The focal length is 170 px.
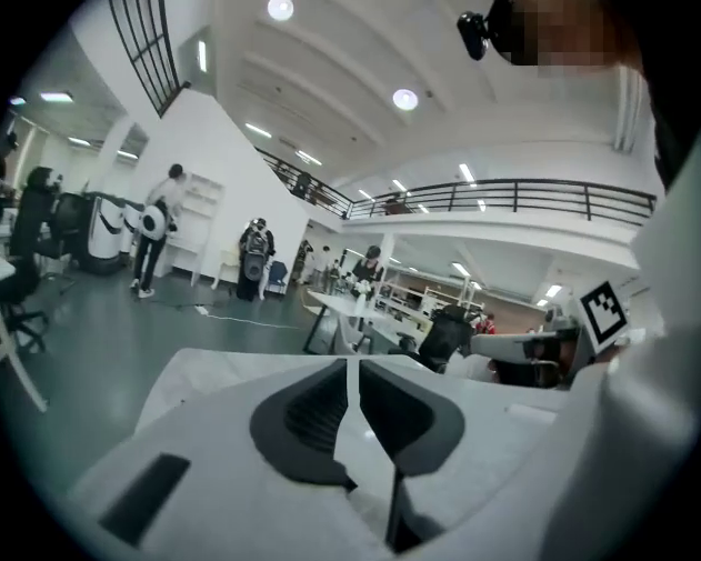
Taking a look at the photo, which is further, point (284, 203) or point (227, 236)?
point (284, 203)

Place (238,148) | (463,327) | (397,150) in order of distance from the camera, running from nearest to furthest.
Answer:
(463,327)
(238,148)
(397,150)

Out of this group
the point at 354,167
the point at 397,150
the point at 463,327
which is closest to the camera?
the point at 463,327

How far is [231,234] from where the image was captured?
2.885 metres

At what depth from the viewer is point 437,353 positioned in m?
1.643

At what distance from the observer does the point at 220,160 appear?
2313 millimetres

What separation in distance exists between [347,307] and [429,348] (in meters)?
1.073

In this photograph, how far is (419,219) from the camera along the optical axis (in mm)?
3329

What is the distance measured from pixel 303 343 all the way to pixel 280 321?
680mm

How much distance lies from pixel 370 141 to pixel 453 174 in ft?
11.316

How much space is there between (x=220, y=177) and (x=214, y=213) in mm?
731

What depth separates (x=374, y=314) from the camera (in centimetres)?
191.5

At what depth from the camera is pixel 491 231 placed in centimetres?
220.9

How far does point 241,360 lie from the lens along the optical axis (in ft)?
1.568

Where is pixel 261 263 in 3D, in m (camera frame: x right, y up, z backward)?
(-1.584, 0.293, -2.776)

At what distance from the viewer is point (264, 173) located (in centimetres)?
291.8

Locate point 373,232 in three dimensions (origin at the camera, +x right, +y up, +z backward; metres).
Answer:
(0.665, 1.369, -4.639)

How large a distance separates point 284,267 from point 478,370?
12.186 feet

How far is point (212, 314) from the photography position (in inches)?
73.40

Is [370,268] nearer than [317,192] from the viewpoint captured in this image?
Yes

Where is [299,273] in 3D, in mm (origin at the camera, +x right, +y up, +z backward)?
(-1881, 244, -6007)

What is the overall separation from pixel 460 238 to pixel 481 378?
2.511 meters

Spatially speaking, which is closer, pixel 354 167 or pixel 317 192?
pixel 317 192
